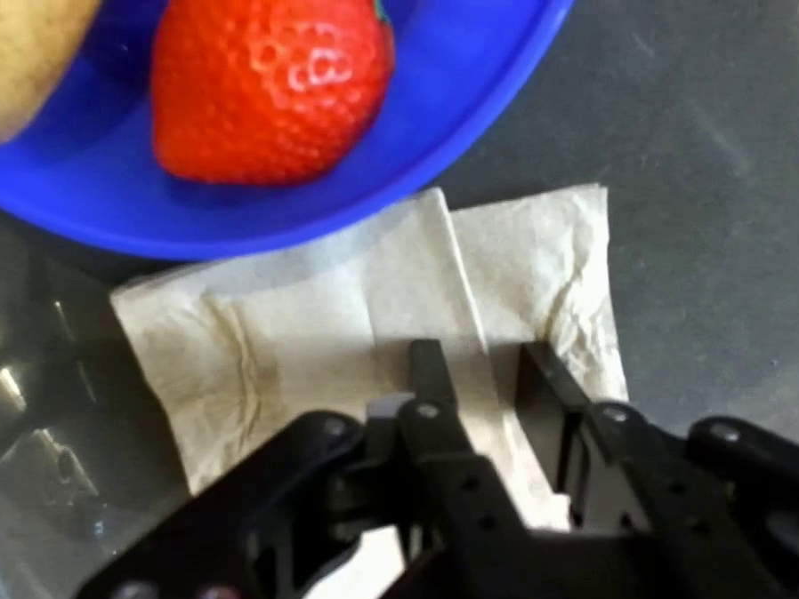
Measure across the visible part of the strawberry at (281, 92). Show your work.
Actual size ≈ 4.1 cm
Opposite edges: (151, 92), (384, 92)
Size in pixels = 384 - 151 = 233 px
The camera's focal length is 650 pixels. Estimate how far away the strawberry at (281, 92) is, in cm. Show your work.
Depth = focal length · actual size / size in pixels = 650 · 4.1 / 233 = 11.4 cm
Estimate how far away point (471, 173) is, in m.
0.155
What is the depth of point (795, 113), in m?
0.146
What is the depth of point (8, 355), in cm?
18.2
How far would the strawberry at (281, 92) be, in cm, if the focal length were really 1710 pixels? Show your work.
Depth = focal length · actual size / size in pixels = 1710 · 4.1 / 233 = 30.1 cm
